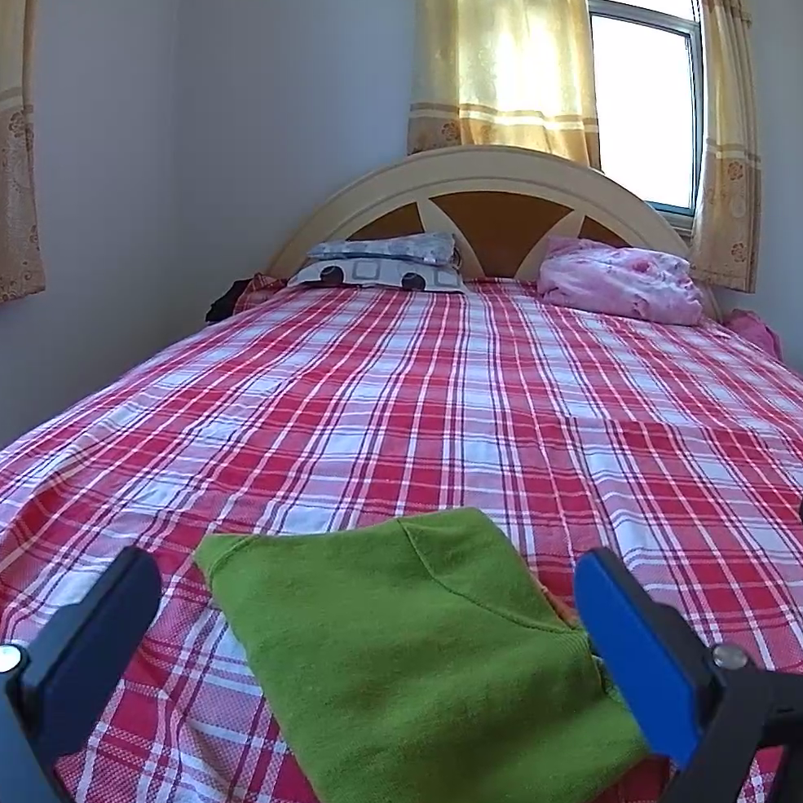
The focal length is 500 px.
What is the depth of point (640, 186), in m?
1.804
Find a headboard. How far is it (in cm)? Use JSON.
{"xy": [502, 199], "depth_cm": 182.3}
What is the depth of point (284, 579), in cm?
32.2
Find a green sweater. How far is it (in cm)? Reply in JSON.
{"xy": [443, 714], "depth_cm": 22.0}
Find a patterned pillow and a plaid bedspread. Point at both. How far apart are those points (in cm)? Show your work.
Patterned pillow: pixel (412, 276), depth ≈ 167.0 cm
Plaid bedspread: pixel (326, 408), depth ≈ 68.9 cm
Gap in the image plane ≈ 49.4 cm
Depth gap = 167.0 - 68.9 = 98.1 cm
Distance = √(gap in the image plane² + depth gap²) = √(49.4² + 98.1²) = 109.8 cm
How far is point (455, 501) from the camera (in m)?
0.483
